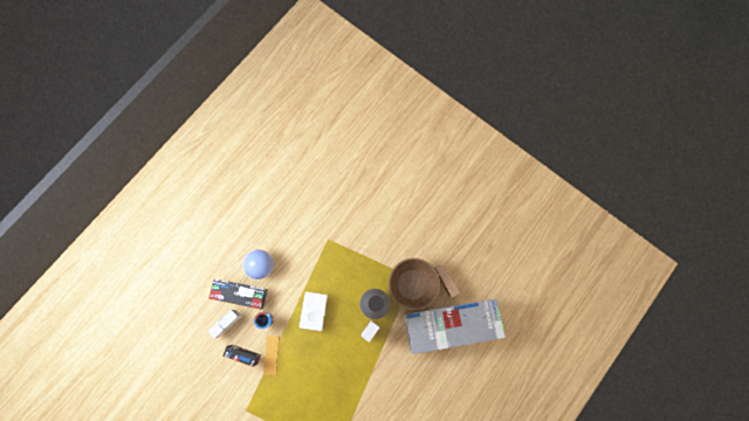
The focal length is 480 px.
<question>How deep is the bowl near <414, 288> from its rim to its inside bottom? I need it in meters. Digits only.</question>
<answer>0.04</answer>
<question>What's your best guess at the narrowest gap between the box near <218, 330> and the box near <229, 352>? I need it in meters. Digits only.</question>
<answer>0.03</answer>
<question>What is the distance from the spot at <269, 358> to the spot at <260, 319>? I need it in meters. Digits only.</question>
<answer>0.08</answer>
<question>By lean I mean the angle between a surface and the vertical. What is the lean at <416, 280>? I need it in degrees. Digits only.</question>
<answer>90</answer>
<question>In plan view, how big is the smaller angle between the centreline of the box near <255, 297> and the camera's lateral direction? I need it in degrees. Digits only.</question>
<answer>11</answer>
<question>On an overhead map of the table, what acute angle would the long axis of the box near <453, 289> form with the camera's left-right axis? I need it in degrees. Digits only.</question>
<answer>61</answer>
